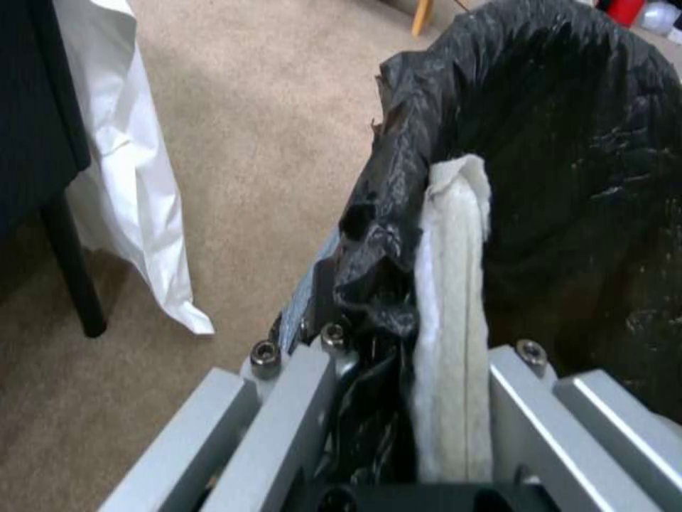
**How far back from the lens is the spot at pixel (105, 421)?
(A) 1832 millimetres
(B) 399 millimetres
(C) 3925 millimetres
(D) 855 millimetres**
(B)

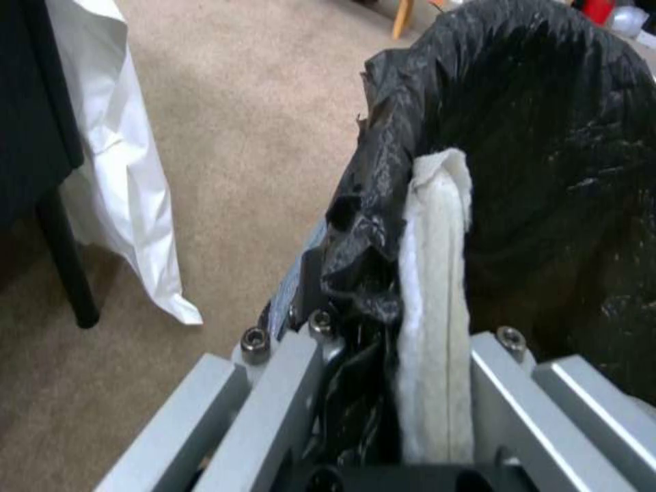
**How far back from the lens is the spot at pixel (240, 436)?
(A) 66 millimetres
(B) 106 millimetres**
(A)

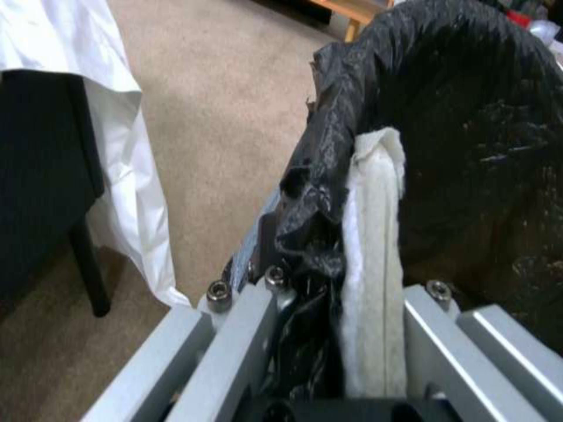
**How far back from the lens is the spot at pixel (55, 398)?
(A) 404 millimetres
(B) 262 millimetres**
(A)

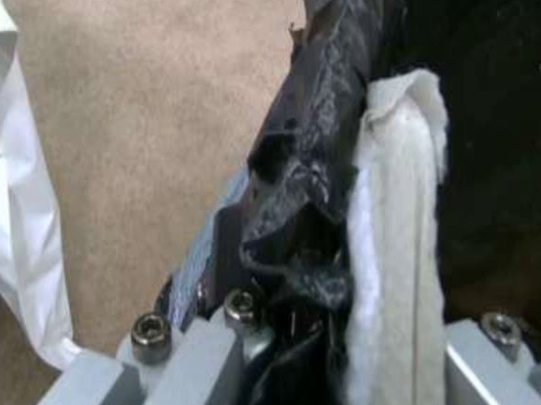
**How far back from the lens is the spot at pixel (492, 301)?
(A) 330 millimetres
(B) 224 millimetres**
(B)

